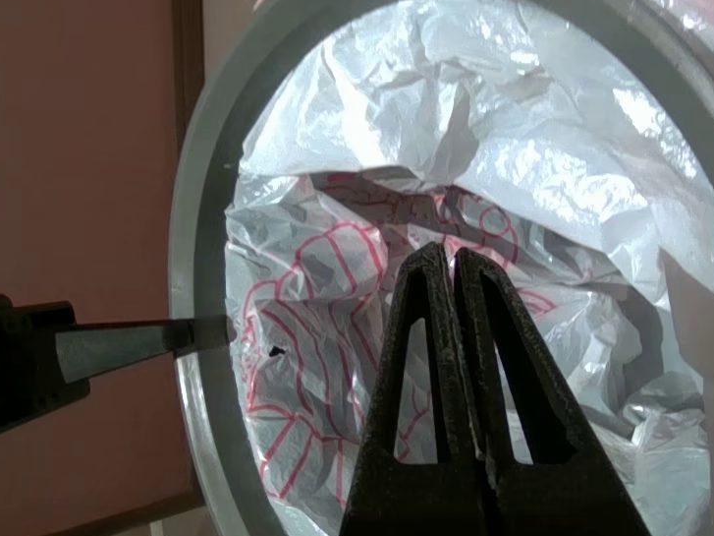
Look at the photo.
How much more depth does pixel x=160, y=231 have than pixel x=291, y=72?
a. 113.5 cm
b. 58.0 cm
b
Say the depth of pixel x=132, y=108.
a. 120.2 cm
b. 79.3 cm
b
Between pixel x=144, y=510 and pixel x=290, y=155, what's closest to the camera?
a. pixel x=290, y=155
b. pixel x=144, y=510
a
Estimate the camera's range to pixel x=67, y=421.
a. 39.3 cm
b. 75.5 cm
b
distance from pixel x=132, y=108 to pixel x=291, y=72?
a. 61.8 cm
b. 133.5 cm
a
